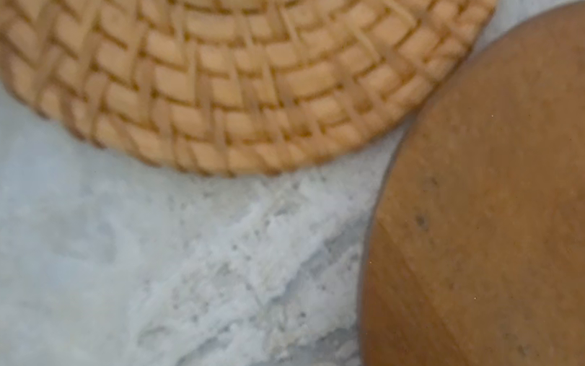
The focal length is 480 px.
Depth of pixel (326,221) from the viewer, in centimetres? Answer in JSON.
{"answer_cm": 9.0}

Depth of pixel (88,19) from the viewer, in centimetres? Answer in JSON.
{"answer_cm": 9.2}

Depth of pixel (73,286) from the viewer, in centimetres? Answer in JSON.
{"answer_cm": 9.2}

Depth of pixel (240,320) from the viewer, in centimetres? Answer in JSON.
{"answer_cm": 8.9}

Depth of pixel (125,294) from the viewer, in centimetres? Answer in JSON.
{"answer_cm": 9.1}

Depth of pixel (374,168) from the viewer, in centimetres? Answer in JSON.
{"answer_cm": 9.0}

